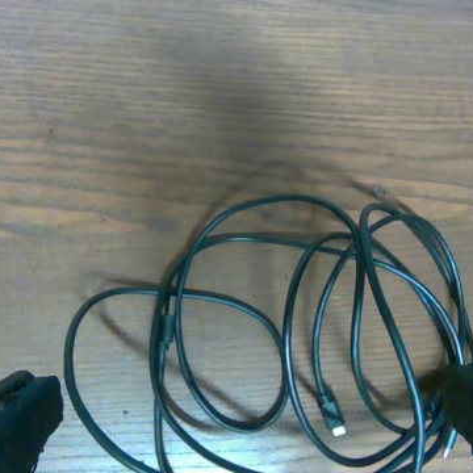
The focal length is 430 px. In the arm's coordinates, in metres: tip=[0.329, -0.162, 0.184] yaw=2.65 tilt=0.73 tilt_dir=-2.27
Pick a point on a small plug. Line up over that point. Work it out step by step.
Small plug: at (330, 407)
Where the gripper would land: (194, 362)
Error right in the image: about 0.089 m
Error up in the image: about -0.028 m
Image right, in the arm's axes = (cos(yaw), sin(yaw)) = (cos(2.65), sin(2.65)) = (-0.882, 0.472)
Image up, in the arm's axes = (-sin(yaw), cos(yaw)) = (-0.472, -0.882)
Move = error right * image right + error up * image up = 0.089 * (-0.882, 0.472) + (-0.028) * (-0.472, -0.882) = (-0.065, 0.067) m
Goal = tip + move = (0.329, -0.162) + (-0.065, 0.067) = (0.264, -0.095) m
Length of the move = sqrt((-0.065)^2 + 0.067^2) = 0.093 m
Already lined up (within 0.02 m)? 0.093 >= 0.02, so no
